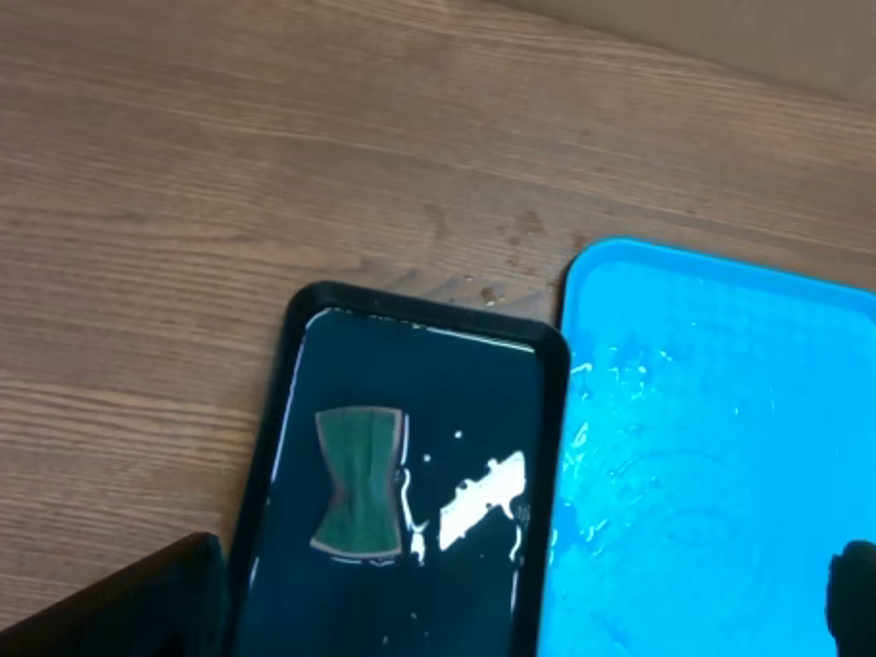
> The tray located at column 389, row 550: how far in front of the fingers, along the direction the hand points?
approx. 227 mm
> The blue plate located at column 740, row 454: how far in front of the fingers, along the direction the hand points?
approx. 318 mm
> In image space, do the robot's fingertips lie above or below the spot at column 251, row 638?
above
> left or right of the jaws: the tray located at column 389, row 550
left
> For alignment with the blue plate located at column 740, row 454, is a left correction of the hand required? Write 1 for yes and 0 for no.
0
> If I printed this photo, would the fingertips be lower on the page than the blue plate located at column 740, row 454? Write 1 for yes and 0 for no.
1
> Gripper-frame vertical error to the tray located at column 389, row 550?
down: 218 mm
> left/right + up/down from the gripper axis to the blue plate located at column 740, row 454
right: 159 mm, then down: 208 mm
